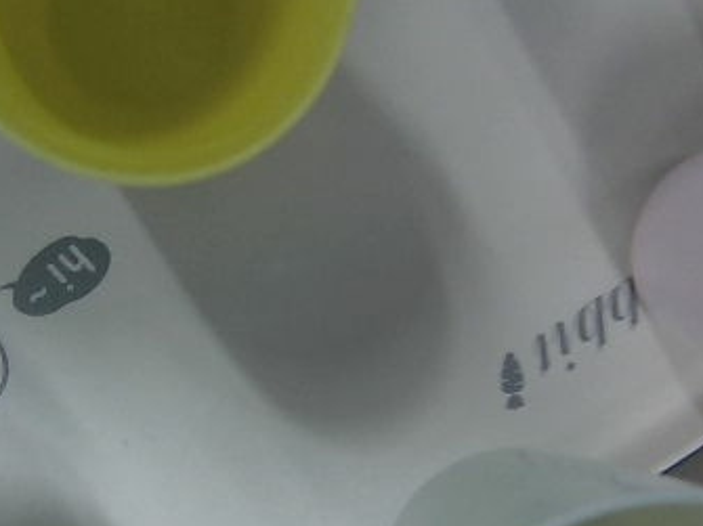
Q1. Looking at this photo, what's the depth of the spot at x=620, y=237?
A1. 11.3 in

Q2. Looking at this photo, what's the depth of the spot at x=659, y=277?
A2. 10.5 in

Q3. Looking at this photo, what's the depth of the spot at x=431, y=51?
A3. 10.5 in

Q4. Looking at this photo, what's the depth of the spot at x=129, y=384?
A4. 10.4 in

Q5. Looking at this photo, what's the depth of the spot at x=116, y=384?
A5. 10.4 in

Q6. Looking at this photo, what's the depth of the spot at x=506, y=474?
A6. 7.4 in

